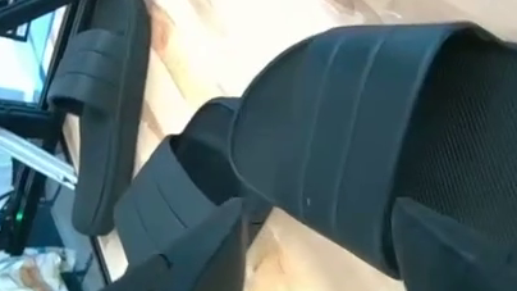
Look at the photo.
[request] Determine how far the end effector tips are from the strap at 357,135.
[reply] 5.1 cm.
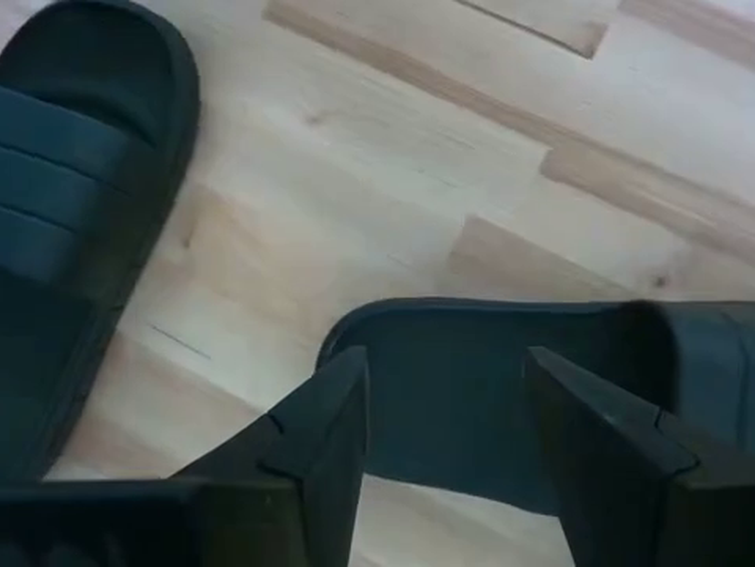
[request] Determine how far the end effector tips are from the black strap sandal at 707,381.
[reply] 12.3 cm.
